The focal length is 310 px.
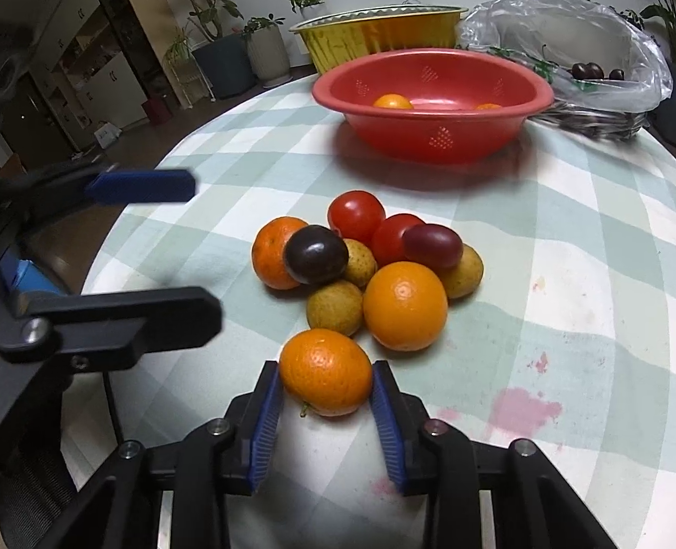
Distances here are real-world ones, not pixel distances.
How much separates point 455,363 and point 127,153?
2920 mm

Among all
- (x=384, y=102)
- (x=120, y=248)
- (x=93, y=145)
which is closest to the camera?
(x=384, y=102)

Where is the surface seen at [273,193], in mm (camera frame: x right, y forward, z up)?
(-50, 228, 63)

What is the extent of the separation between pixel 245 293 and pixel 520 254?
157 millimetres

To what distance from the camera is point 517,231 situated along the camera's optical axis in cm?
15.6

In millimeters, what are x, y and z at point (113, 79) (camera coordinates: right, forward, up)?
(-2415, 2174, 2215)

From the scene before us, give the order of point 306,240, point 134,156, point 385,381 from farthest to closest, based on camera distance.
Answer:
point 134,156
point 306,240
point 385,381

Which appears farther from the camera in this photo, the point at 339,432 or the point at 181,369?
the point at 181,369

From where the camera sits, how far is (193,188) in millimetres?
138

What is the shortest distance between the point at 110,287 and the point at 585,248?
35.0cm

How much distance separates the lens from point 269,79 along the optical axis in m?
1.911

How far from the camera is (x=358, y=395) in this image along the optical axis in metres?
0.101

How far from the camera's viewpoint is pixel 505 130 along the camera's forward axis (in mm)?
167

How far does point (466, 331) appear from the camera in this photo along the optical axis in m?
0.130

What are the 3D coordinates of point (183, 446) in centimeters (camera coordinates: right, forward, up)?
(-4.0, 6.3, -4.4)

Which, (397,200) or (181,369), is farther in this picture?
(397,200)

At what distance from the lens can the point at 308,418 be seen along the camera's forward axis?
4.77 inches

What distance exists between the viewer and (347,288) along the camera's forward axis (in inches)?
5.21

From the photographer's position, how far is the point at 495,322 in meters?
0.129

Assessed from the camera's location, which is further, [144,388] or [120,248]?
[120,248]

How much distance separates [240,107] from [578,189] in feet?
1.470

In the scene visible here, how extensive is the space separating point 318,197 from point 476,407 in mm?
165

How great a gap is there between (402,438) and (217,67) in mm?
2577
